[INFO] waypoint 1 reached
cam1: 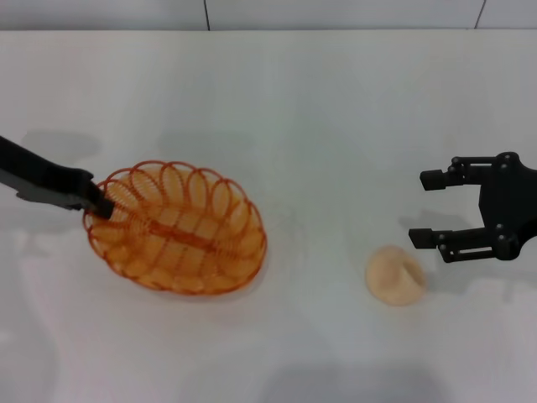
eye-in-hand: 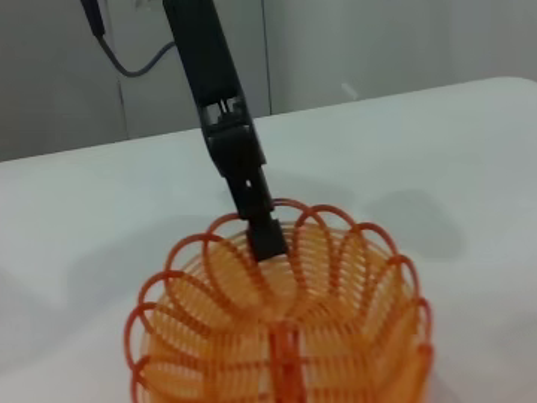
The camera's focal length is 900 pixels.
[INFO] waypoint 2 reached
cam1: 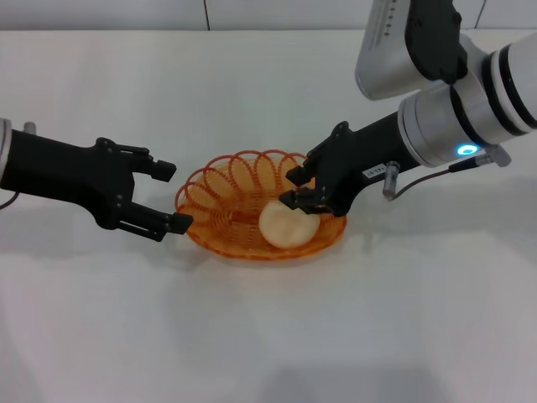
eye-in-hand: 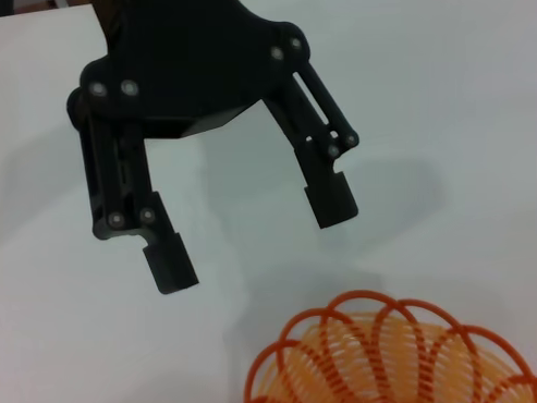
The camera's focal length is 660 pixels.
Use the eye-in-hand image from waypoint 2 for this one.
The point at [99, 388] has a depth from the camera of 33.7 cm.
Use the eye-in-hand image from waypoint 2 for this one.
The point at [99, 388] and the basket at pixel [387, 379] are 14.4 cm apart.
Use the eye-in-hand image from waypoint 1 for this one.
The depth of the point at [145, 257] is 61.4 cm.
